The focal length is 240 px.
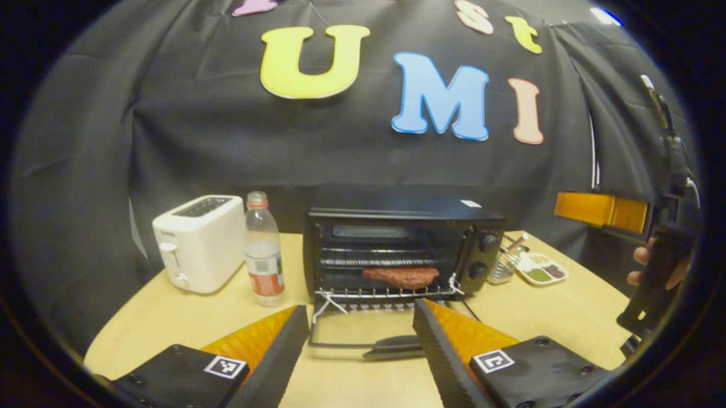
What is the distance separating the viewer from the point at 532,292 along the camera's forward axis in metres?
0.424

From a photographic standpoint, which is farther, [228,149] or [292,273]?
[228,149]

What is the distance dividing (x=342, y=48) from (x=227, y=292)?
82.7 cm

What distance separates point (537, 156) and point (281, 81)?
103.1 centimetres

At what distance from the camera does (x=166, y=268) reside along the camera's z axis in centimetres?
33.7

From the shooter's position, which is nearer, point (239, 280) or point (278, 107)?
point (239, 280)

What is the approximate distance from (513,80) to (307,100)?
0.829 m

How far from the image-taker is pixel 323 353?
288mm

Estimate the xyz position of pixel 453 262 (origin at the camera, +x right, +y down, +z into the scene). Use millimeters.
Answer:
(181, 131, 425)

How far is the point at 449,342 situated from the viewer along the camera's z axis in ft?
0.285

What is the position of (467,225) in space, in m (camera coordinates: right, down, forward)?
(0.184, 0.043, 0.378)

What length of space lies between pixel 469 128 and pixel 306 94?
0.547 metres

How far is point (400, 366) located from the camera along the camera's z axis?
0.263 meters

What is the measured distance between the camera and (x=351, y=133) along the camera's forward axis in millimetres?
662

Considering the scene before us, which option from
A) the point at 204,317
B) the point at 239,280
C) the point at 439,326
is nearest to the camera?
the point at 439,326

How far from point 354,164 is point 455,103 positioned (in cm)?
42.1

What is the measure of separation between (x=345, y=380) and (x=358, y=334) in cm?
10.8

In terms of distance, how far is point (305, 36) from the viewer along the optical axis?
0.549 metres

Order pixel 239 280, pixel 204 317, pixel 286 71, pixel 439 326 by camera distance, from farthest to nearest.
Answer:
pixel 286 71, pixel 239 280, pixel 204 317, pixel 439 326

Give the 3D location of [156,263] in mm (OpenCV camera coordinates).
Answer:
(-826, 276, 630)

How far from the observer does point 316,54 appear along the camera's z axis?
58.0 cm

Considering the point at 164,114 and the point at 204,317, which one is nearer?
the point at 204,317

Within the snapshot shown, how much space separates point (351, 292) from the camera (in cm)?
41.4
